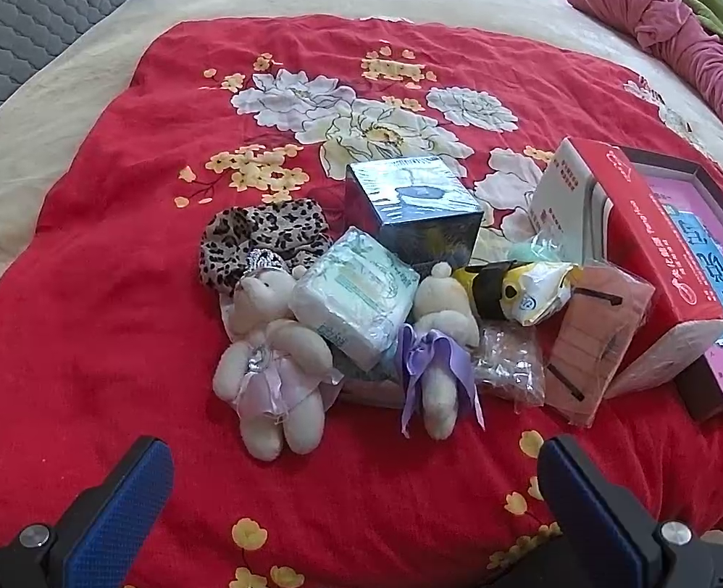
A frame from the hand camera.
The camera depth at the spot at pixel [171, 288] is 28.7 centimetres.
From the spot at pixel [25, 425] to the spot at pixel [94, 317] it is 9.1 centimetres.
The spot at pixel [65, 119] is at a depth of 43.6 centimetres.
The camera sees the spot at pixel [25, 425] at a depth of 21.2 centimetres.
Judging by eye, the spot at pixel [272, 106] is 46.8 centimetres from the camera.
From where the picture was taken, the spot at pixel [595, 510] is about 7.7 centimetres away.
From the viewpoint of this photo, the spot at pixel [552, 309] is 24.5 centimetres away.
